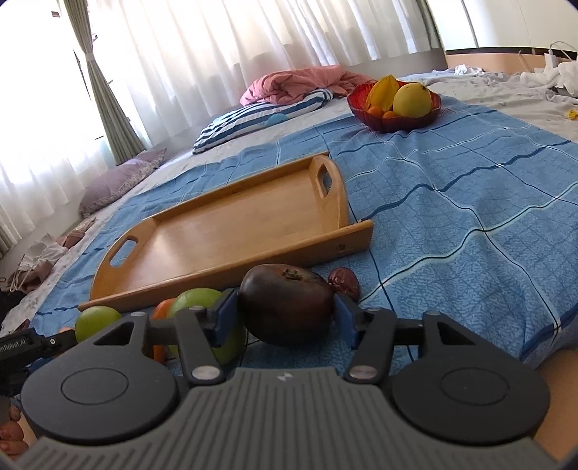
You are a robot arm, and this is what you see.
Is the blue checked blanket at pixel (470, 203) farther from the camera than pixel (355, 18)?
no
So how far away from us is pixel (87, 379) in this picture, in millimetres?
Roughly 44 millimetres from the viewpoint.
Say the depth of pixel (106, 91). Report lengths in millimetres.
Maybe 1353 millimetres.
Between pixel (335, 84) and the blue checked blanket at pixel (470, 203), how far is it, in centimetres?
They're about 132.8 centimetres apart.
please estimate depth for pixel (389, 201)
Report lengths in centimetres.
About 26.9 centimetres from the camera.
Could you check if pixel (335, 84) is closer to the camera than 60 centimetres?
no
